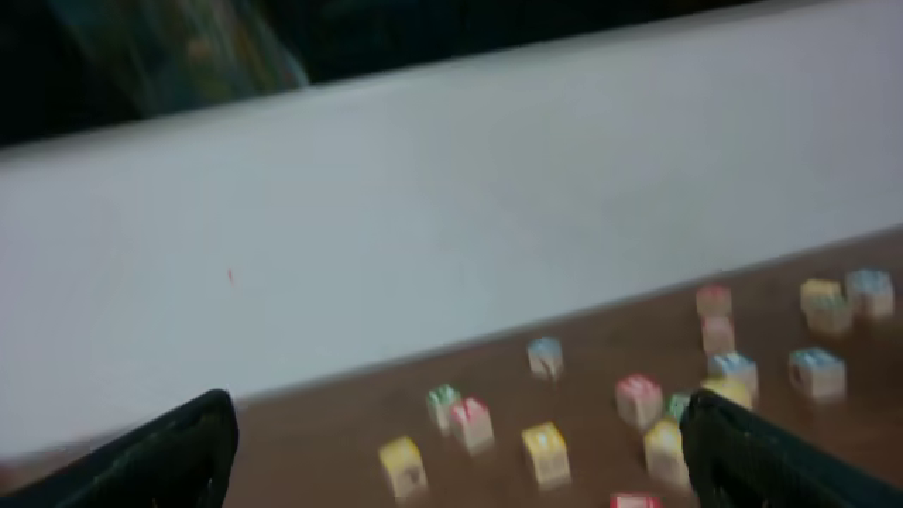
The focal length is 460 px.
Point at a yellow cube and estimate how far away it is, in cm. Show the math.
Pixel: (400, 453)
Edge pixels: (387, 474), (421, 460)
Apparent size = √((421 - 387)² + (474 - 460)²) = 37 px
Real size ≈ 3.1 cm
Depth = focal length · real size / apparent size = 460 · 3.1 / 37 = 38.5 cm
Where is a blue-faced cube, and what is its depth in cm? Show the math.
Pixel: (816, 367)
Edge pixels: (816, 347), (816, 398)
Apparent size = 398 - 347 = 51 px
Real size ≈ 4.6 cm
Depth = focal length · real size / apparent size = 460 · 4.6 / 51 = 41.5 cm
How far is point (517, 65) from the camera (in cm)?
59.6
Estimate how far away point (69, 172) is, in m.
0.543
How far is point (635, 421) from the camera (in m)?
0.423
